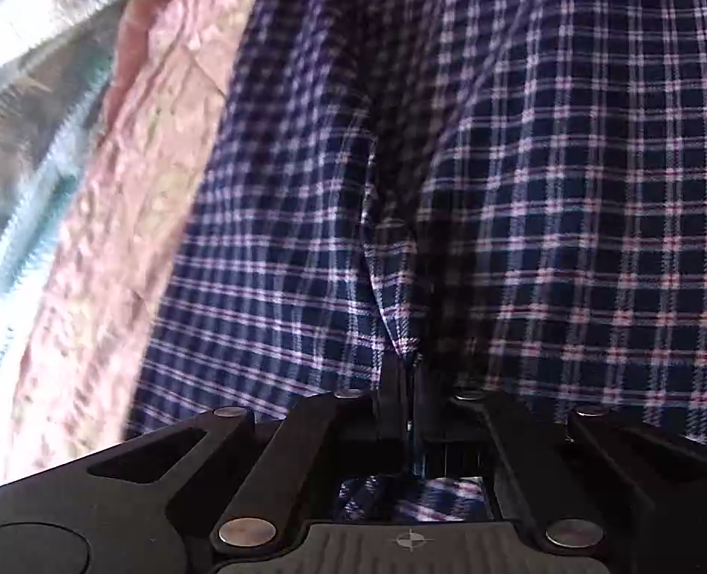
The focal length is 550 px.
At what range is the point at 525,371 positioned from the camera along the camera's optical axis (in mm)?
175

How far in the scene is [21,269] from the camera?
2.095ft

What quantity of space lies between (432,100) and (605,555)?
0.683 feet

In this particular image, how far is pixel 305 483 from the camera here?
72 mm

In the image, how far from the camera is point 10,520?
0.058 meters

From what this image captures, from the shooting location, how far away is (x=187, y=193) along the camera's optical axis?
0.350 meters

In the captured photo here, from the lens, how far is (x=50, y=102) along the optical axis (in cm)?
62.5

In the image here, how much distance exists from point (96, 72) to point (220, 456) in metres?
0.675

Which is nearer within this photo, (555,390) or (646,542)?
(646,542)

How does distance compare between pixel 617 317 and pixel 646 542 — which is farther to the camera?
pixel 617 317

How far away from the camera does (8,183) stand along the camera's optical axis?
0.663 m

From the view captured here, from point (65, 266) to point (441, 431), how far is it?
1.657 ft

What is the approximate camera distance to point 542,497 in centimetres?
6.5

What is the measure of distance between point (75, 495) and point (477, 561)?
53 mm

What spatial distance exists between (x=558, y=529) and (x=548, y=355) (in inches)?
4.75

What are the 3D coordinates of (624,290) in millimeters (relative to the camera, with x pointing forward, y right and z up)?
(162, 86, -2)

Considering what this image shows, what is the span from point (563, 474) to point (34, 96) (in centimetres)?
75.8

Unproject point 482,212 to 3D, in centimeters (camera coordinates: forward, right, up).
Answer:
(19.8, 4.7, 2.7)

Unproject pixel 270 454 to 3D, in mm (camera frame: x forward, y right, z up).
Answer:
(79, -13, -25)

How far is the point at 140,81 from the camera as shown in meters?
0.537

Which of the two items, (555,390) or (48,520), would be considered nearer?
(48,520)
